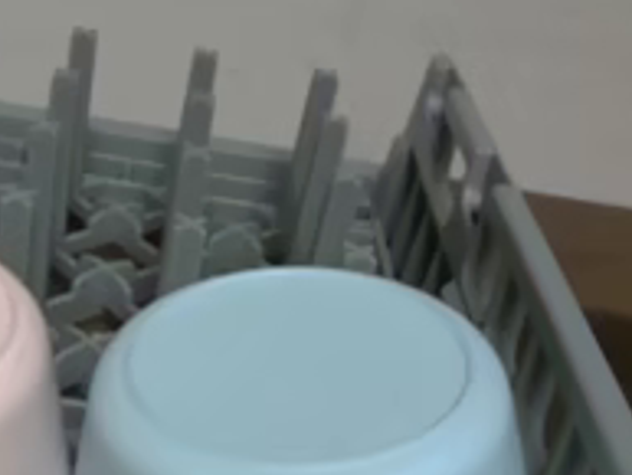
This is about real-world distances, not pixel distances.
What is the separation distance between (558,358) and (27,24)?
0.384 metres

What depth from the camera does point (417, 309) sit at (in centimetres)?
27.3

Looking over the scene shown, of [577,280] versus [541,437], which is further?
[577,280]

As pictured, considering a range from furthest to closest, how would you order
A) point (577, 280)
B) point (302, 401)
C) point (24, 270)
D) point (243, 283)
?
point (577, 280) → point (24, 270) → point (243, 283) → point (302, 401)

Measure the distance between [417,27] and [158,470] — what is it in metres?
0.418

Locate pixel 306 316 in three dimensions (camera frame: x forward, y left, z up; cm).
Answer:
(26.8, 0.3, -2.0)

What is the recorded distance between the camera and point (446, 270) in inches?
16.77

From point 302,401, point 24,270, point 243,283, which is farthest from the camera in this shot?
point 24,270

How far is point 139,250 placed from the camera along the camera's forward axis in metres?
0.461

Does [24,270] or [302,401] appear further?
[24,270]

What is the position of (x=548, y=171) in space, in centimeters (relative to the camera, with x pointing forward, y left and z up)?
(64.4, -13.2, 3.7)

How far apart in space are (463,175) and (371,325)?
0.548 feet

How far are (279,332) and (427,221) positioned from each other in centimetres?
19.9

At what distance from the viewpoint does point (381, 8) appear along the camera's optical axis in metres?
0.589

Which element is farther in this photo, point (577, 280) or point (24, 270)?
point (577, 280)

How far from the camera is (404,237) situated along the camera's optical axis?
48.7cm

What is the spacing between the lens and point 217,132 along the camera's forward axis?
0.614 m

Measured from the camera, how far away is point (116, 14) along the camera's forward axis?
0.576 m

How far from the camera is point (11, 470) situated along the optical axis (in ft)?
0.755

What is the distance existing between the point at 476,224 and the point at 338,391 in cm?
17.8

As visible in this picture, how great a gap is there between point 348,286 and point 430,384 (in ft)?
0.153

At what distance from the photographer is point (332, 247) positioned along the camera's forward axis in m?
0.396

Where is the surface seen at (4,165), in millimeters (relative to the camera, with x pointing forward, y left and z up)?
(495, 149, 34)
